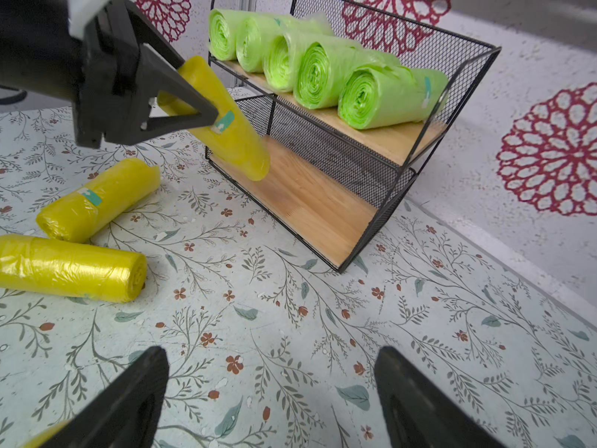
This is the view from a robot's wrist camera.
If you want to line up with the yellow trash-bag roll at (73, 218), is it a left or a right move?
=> It's left for the yellow trash-bag roll at (73, 218).
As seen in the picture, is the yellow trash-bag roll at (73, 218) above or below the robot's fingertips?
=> The yellow trash-bag roll at (73, 218) appears above the robot's fingertips in the picture.
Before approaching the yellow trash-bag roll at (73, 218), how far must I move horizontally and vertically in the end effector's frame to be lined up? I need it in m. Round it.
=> It's 0.22 m to the left and 0.03 m down in the gripper's frame.
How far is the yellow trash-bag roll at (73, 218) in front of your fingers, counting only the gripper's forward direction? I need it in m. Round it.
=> 0.18 m along the approach axis.
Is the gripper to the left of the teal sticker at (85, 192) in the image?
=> No
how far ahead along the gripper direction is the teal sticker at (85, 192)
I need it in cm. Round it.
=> Approx. 21 cm.
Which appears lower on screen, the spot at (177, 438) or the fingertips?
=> The spot at (177, 438) is lower in the camera image.
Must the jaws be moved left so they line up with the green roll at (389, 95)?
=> No
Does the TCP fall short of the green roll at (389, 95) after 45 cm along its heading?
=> No
